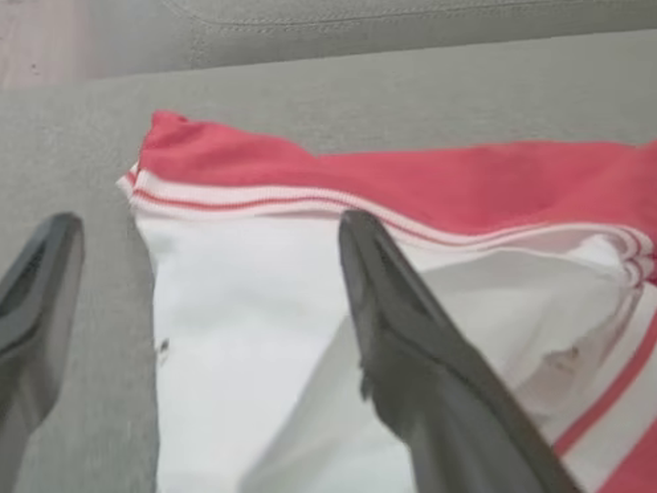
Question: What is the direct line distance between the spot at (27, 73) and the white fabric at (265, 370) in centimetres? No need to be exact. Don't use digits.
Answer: one hundred five centimetres

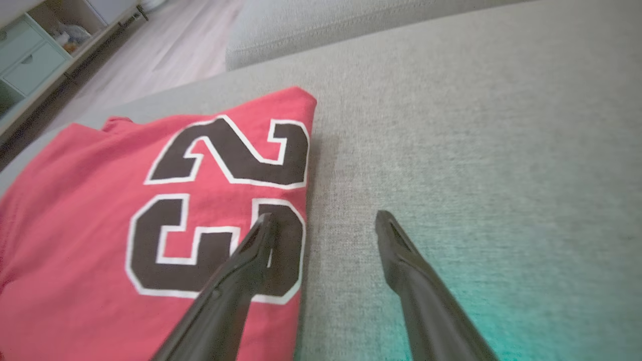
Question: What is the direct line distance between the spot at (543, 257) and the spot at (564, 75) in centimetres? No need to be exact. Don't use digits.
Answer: twelve centimetres

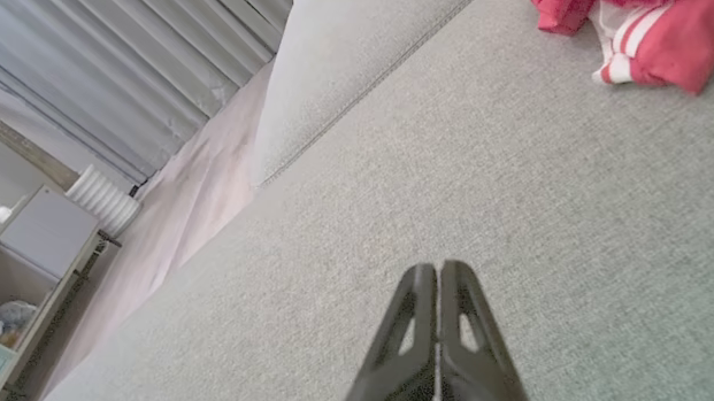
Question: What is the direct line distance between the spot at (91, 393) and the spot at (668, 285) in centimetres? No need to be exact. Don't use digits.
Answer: forty-five centimetres

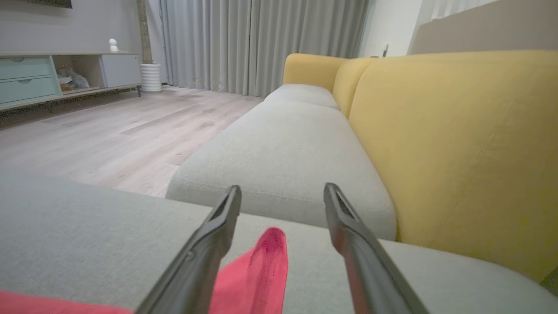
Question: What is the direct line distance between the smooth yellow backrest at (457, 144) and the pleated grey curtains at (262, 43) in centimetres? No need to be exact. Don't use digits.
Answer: three hundred forty-three centimetres

